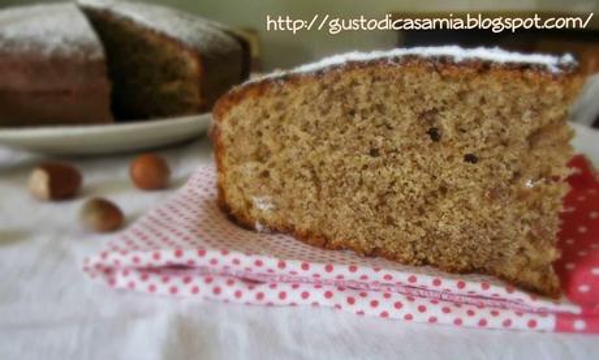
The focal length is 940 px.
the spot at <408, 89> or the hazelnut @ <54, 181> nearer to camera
The spot at <408, 89>
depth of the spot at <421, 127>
29.2 cm
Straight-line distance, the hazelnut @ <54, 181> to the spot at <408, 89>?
15.4 cm
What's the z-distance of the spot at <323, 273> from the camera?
28.0 cm
